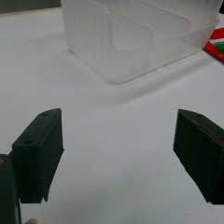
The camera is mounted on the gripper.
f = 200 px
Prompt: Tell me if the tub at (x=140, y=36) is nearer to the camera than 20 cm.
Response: no

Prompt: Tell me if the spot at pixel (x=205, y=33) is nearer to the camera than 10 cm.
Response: no

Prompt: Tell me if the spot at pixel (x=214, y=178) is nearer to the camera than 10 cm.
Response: yes

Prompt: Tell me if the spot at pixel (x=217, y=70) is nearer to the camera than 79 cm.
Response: yes

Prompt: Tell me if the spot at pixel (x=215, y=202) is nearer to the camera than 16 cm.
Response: yes

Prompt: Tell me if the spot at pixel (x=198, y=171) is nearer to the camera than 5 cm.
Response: no

